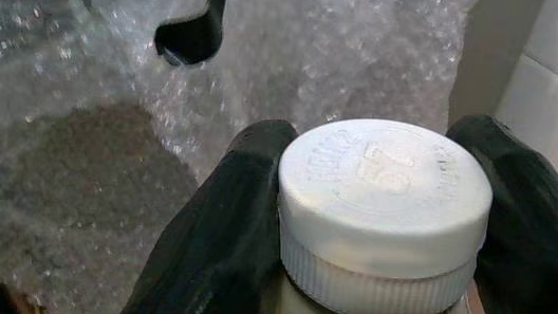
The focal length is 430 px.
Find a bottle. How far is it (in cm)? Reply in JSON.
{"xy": [384, 220], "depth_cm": 6.2}
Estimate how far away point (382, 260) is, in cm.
6.0
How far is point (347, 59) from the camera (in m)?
0.191
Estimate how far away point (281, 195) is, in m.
0.069
